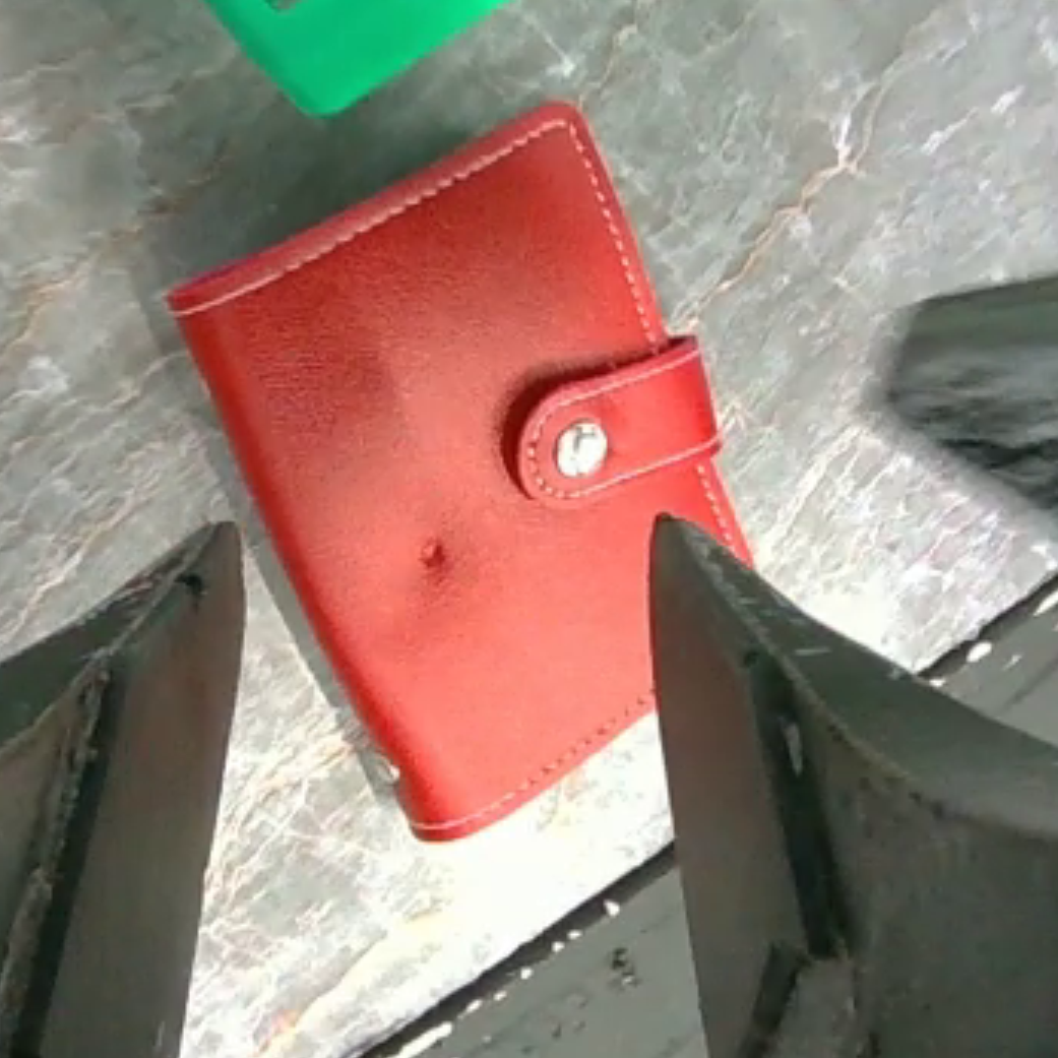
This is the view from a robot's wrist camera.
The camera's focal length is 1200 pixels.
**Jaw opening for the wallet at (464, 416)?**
~8 centimetres

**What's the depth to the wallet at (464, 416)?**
~19 centimetres

